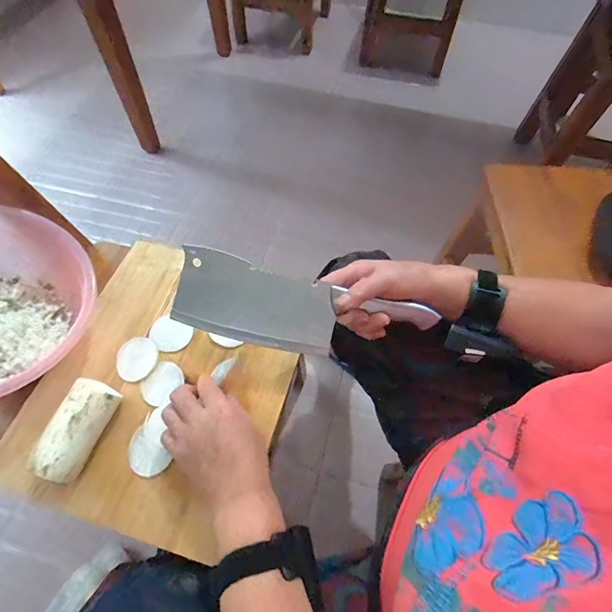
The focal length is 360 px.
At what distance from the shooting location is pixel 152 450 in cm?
42.0

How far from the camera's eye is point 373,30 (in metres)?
1.488

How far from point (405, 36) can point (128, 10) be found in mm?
1117

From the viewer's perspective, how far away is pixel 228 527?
1.030 ft

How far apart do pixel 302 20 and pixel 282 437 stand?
1785 millimetres

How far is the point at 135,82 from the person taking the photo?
3.773 ft

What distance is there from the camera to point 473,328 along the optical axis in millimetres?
402

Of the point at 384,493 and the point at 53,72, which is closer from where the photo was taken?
the point at 384,493

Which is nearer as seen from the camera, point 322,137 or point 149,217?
point 149,217

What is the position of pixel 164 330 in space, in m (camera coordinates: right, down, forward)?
(-0.190, 0.033, 0.487)

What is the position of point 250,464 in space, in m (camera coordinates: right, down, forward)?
(-0.053, 0.152, 0.349)

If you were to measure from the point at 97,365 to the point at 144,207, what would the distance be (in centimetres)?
83.2

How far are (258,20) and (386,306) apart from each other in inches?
74.07

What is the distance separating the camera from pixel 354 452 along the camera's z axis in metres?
0.844

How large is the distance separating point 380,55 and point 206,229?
3.715 feet

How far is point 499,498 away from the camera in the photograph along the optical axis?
274 millimetres

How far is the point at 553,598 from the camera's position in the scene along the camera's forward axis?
18.9cm

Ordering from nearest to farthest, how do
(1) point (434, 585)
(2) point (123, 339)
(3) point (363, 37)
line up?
(1) point (434, 585)
(2) point (123, 339)
(3) point (363, 37)

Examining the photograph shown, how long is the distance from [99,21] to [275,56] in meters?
0.983

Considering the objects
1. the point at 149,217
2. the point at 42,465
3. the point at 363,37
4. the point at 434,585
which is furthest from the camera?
the point at 363,37

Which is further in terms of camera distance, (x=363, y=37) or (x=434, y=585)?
(x=363, y=37)

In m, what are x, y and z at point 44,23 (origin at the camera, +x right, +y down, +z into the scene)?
(-0.912, -0.982, 1.264)

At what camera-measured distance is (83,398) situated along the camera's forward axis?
0.398 m
